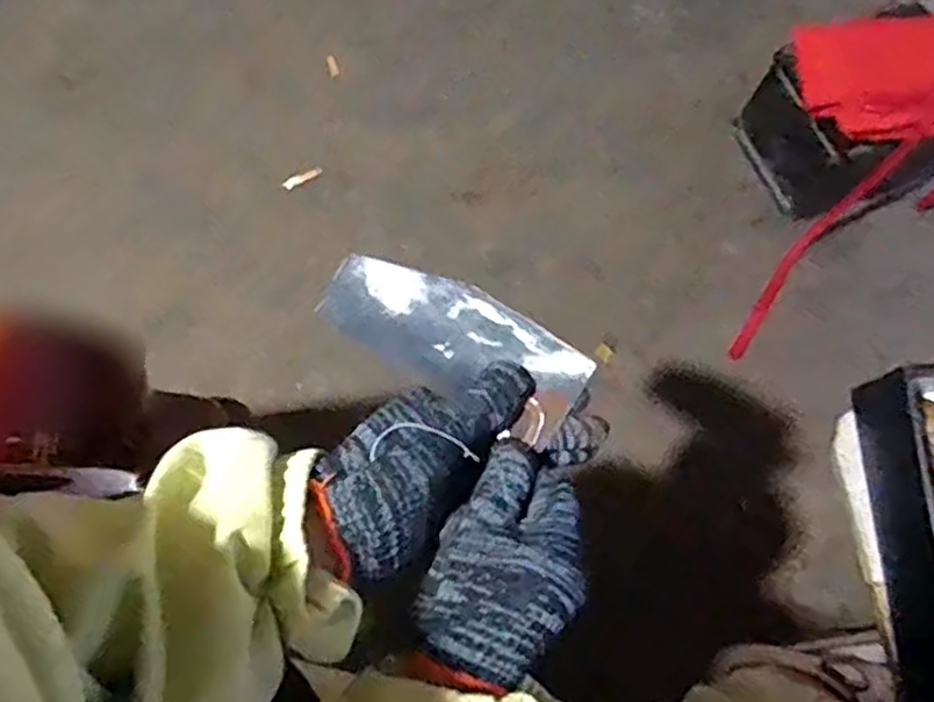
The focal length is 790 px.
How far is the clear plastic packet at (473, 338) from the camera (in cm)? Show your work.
Edge pixels: (335, 270), (580, 409)
Physical span ≈ 14.7 cm
Span in the image = √((580 - 335)² + (409 - 270)²) = 282 px
Distance = focal length × physical span / span in the image = 790 × 14.7 / 282 = 41.2 cm
